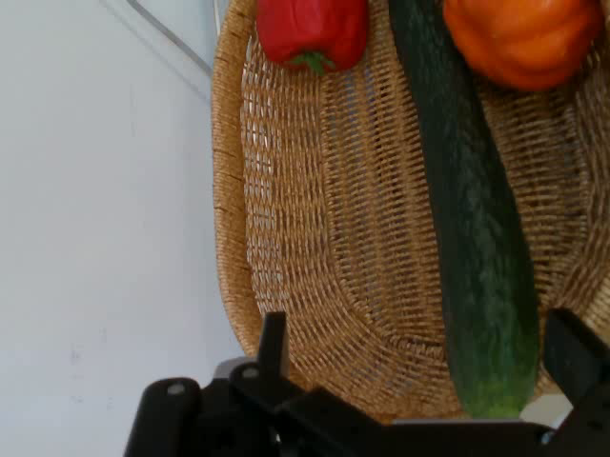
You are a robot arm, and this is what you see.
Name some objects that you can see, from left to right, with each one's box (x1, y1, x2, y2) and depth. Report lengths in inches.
- wicker basket: [213, 0, 610, 420], 16.5 in
- red bell pepper: [256, 0, 369, 73], 15.2 in
- green cucumber: [389, 0, 539, 418], 9.2 in
- orange pumpkin: [443, 0, 604, 90], 10.8 in

